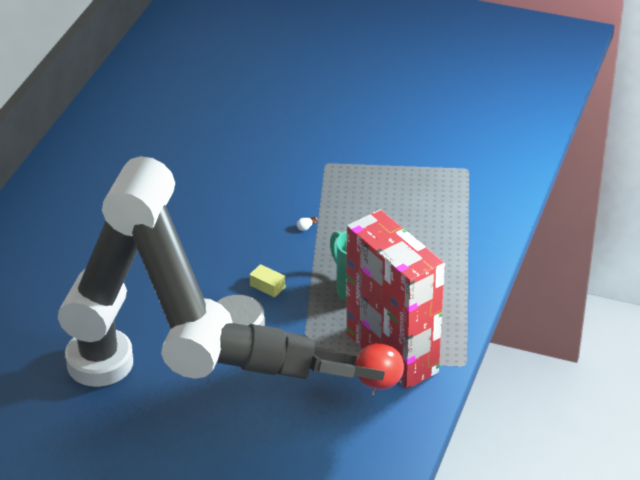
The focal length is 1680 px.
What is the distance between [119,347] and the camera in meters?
2.539

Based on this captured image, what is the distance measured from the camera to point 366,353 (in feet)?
7.834

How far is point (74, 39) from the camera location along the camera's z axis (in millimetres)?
3043

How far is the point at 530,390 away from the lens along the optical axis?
379.3 cm

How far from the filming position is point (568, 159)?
3.506 metres

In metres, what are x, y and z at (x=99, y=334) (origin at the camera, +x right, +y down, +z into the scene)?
(-0.323, 0.138, 2.456)

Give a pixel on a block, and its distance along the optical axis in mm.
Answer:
(267,280), 2669 mm

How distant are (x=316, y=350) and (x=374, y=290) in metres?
0.133

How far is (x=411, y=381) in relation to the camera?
2.510 meters

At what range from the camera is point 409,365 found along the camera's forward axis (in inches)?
97.81

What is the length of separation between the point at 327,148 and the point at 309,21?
412 mm

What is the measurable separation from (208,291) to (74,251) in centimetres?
24.7

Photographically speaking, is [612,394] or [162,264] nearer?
[162,264]

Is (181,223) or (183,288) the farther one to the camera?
(181,223)

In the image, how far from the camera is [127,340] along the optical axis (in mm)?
2551

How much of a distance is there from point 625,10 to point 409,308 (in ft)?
4.435

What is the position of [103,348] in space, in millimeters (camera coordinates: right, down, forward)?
(-323, 162, 2502)

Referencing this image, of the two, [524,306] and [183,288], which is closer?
[183,288]
